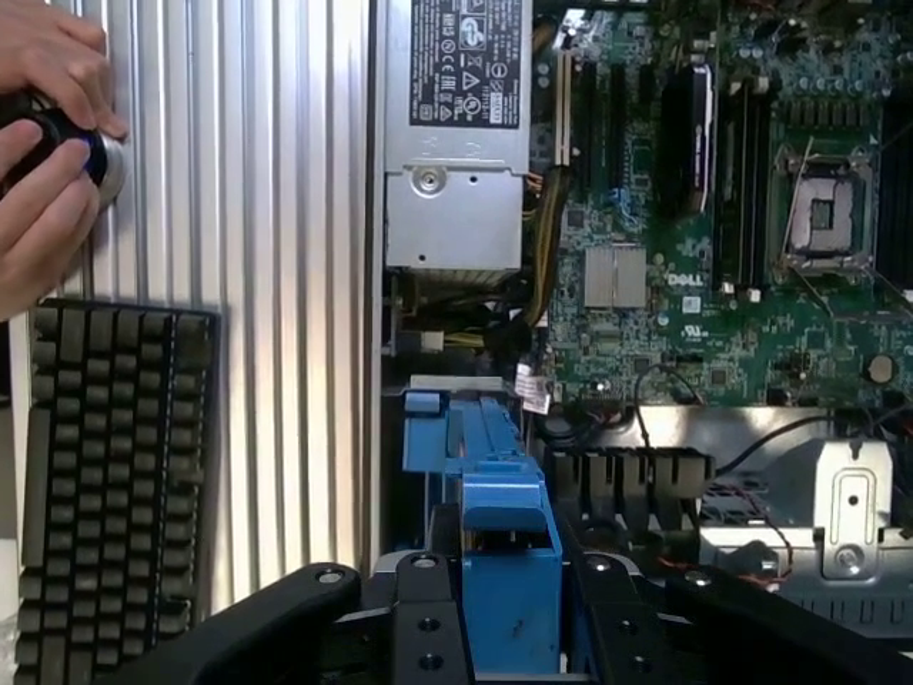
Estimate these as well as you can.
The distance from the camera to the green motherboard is 41 cm.
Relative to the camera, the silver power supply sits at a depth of 25 cm.
